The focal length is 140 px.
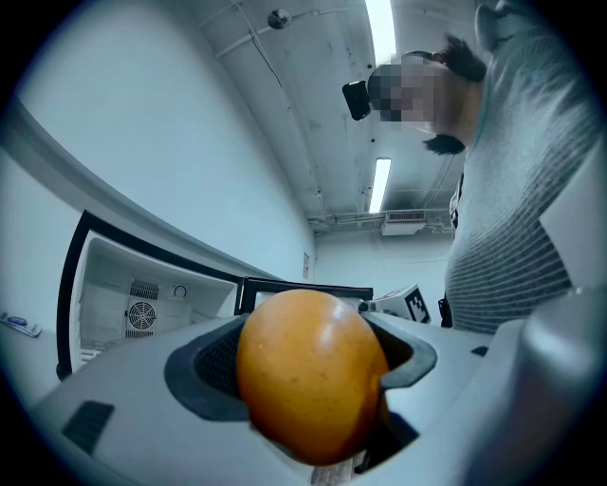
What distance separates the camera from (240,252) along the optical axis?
4.085 feet

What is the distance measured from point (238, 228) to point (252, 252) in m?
0.308

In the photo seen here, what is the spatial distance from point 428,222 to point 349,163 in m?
2.354

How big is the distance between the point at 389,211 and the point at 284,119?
259.8cm

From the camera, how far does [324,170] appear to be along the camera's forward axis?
2335 mm

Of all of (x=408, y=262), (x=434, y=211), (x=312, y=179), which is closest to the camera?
(x=312, y=179)

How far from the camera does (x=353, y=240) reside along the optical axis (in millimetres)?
3674

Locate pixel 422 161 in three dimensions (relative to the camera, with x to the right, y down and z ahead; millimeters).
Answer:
(2061, -1433, 1878)

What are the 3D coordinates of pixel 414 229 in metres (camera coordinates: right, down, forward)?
(2.605, -0.343, 2.885)

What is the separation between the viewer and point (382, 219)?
317.9cm

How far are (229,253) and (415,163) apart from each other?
310.5 centimetres

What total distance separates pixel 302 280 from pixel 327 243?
146.5cm

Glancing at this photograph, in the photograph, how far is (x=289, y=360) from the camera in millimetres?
62

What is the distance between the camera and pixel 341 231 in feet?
12.486

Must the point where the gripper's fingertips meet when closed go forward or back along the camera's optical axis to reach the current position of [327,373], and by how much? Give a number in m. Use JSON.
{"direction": "back", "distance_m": 0.052}

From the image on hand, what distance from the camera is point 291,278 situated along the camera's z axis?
7.549ft

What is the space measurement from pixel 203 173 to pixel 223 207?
0.309m

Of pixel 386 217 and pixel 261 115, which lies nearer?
pixel 261 115

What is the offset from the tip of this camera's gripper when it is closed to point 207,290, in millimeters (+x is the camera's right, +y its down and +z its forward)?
(-335, 106, 307)

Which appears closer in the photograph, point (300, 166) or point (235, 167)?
point (235, 167)

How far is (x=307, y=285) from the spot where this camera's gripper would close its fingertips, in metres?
0.318

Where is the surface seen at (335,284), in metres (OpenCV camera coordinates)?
(0.764, 1.005, 3.431)

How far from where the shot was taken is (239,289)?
397 millimetres

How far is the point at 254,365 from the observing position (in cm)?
6.2

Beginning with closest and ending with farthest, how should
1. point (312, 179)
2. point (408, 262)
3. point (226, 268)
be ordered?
point (226, 268) < point (312, 179) < point (408, 262)

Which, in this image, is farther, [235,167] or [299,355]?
[235,167]

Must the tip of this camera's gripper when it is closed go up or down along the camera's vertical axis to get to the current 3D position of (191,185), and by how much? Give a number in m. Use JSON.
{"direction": "up", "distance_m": 0.446}
